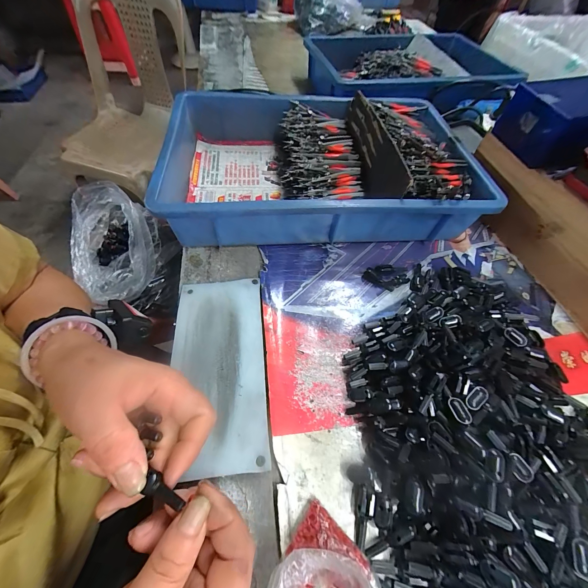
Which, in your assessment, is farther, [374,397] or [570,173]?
[570,173]

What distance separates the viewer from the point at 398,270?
35.1 centimetres

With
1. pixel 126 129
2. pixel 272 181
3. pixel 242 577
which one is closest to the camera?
pixel 242 577

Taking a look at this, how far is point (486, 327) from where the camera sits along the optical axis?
29.7 cm

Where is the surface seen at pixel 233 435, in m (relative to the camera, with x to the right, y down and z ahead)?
(-0.054, 0.127, 0.234)

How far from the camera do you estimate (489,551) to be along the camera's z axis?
190 millimetres

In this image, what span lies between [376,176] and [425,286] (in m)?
0.17

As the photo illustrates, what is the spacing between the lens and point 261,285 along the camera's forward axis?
1.070 feet

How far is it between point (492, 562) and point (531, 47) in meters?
1.06

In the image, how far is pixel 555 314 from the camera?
0.33 metres

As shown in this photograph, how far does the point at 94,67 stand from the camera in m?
0.93

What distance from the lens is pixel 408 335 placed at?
0.909 ft

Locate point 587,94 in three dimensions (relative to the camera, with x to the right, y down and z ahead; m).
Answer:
(0.338, -0.230, 0.300)

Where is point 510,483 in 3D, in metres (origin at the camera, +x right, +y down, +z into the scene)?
(0.172, 0.151, 0.207)

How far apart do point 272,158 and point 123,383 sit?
0.44 m

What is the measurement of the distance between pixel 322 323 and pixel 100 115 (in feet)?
4.17

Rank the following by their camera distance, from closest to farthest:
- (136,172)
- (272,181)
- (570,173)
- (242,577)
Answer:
1. (242,577)
2. (570,173)
3. (272,181)
4. (136,172)

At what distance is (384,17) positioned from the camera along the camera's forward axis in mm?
1037

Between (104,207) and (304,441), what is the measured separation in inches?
22.15

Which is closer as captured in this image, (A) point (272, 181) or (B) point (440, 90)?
(A) point (272, 181)

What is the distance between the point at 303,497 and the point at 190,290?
23.6 cm

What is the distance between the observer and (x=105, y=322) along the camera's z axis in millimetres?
255
